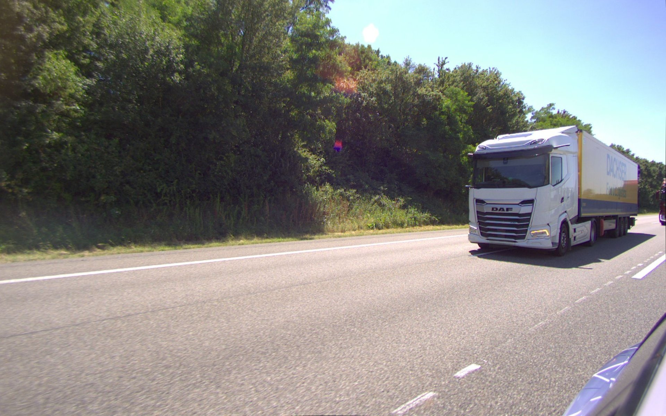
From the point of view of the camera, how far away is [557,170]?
10.7 m

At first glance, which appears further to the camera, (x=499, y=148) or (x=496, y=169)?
(x=496, y=169)

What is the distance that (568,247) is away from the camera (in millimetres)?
10537

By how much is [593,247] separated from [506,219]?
13.4 ft

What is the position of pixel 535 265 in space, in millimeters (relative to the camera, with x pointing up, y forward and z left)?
(-1460, 8582, -5156)

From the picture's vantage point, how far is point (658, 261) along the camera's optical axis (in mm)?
8982

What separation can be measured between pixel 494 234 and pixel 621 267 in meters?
3.20

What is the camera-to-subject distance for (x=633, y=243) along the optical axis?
13.3 meters

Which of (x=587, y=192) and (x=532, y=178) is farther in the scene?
(x=587, y=192)

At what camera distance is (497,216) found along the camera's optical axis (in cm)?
1075

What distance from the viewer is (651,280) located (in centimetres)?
680

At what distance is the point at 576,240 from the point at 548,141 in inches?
136

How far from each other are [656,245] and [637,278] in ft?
26.8

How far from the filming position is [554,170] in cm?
1081

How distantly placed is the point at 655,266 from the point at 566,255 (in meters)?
2.03

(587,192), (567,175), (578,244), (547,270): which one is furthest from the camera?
(578,244)

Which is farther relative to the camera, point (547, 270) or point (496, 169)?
point (496, 169)

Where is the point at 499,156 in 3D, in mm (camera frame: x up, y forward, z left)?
(1458, 11049, -5483)

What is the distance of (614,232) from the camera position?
16743 millimetres

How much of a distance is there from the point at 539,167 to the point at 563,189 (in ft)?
6.89

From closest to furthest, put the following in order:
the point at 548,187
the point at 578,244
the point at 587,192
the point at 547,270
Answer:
the point at 547,270
the point at 548,187
the point at 587,192
the point at 578,244

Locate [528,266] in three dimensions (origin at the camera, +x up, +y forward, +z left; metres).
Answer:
(-1.44, 8.25, -4.80)

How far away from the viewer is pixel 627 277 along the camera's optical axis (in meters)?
7.02
